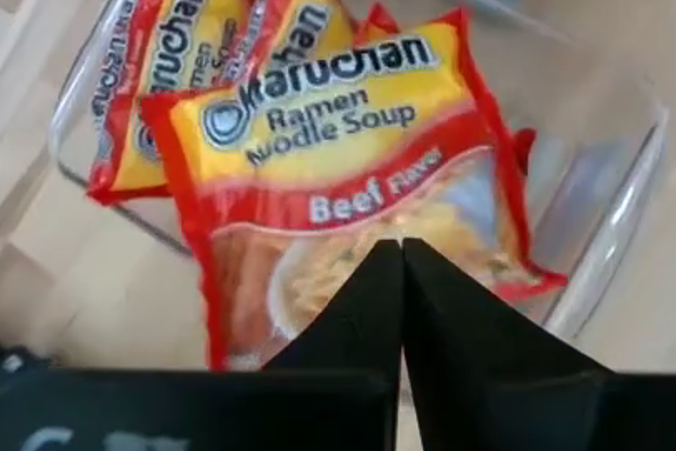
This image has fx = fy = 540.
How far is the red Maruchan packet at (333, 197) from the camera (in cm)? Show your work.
Real span ≈ 13.3 cm
Endpoints: (187, 239), (511, 148)
Span in pixels = √((511 − 187)² + (239 − 148)²) = 337 px
Depth = focal length × real span ÷ span in pixels = 540 × 13.3 ÷ 337 = 21.3 cm
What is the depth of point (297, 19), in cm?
23.9
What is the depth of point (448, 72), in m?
0.205
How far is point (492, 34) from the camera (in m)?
0.316
